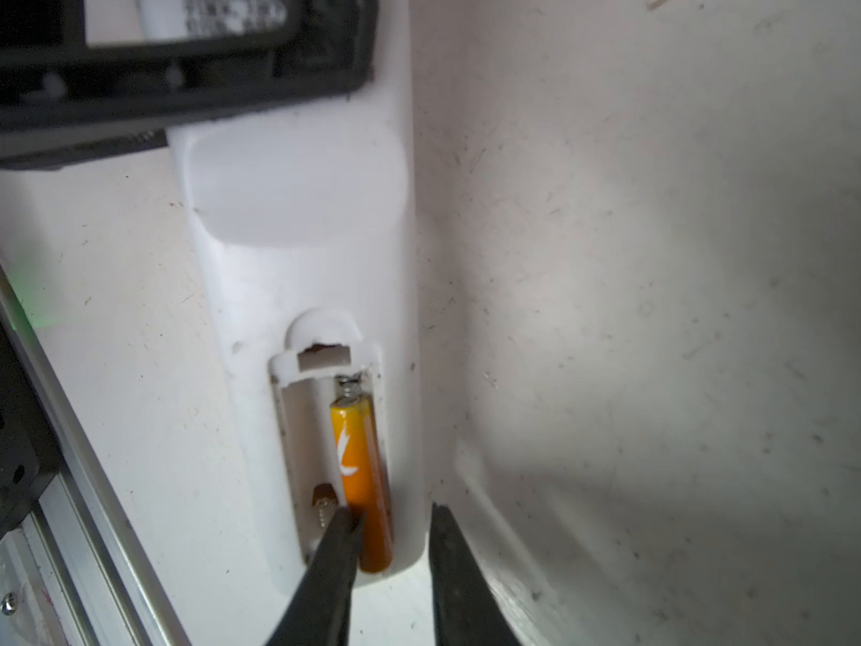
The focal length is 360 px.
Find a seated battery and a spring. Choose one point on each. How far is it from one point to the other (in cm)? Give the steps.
Seated battery: at (359, 464), depth ≈ 8.7 cm
Spring: at (348, 385), depth ≈ 8.8 cm
Gap across the image ≈ 1.8 cm
Depth gap = 8.8 - 8.7 = 0.1 cm
Distance = sqrt(gap across the image^2 + depth gap^2) = sqrt(1.8^2 + 0.1^2) = 1.8 cm
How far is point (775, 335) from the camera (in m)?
0.097
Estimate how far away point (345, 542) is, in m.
0.079
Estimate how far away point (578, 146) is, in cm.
11.6
